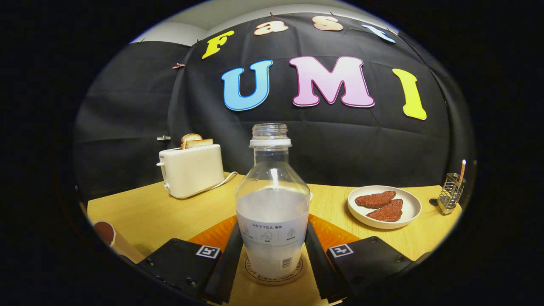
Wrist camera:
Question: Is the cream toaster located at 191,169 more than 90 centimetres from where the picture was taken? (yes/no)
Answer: no

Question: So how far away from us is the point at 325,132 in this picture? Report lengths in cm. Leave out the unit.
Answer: 50.5

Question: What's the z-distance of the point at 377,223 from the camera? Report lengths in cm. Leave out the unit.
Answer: 16.3

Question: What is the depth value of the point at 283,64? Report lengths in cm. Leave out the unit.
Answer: 50.5

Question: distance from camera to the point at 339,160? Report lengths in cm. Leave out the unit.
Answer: 50.1

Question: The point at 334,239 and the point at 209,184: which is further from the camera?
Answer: point at 209,184

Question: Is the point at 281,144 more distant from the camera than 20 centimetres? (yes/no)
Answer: no

